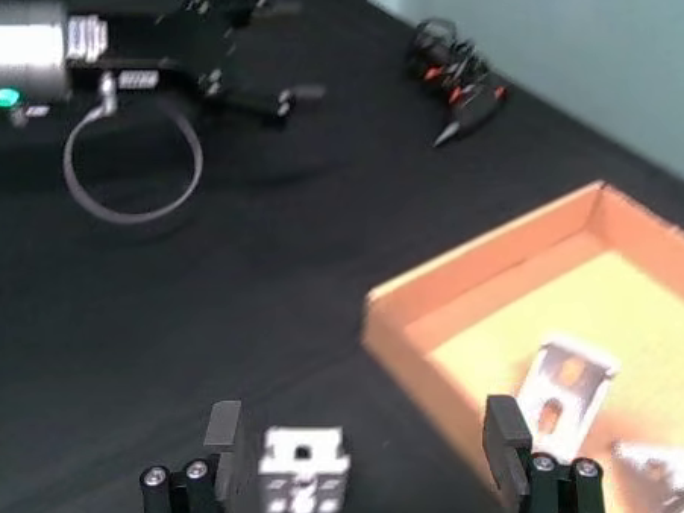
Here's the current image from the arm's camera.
(1) Tell me the distance between the camera and point (243, 322). Answer in a sentence.
Solution: Relative to the camera, point (243, 322) sits at a depth of 35.0cm.
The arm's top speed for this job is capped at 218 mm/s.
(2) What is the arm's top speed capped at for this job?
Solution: 218 mm/s
(3) does the spot at pixel (304, 472) exceed 40cm in distance from the camera
Write 1 for yes and 0 for no.
Solution: 0
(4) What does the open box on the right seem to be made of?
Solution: It seems to be made of cardboard.
(5) the depth at point (255, 503)? Tell me briefly.
Solution: In this image, the depth of point (255, 503) is roughly 27.5cm.
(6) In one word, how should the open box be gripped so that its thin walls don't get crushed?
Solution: Gently
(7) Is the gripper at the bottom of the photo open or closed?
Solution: The gripper is open, with a wide gap between its two fingers.
(8) If you stretched a string from the spot at pixel (304, 472) straight to point (11, 167), how long would it be? Answer in a sentence.
Solution: The vector from the spot at pixel (304, 472) to point (11, 167) has a length of 34.1cm.
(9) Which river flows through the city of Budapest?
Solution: The Danube
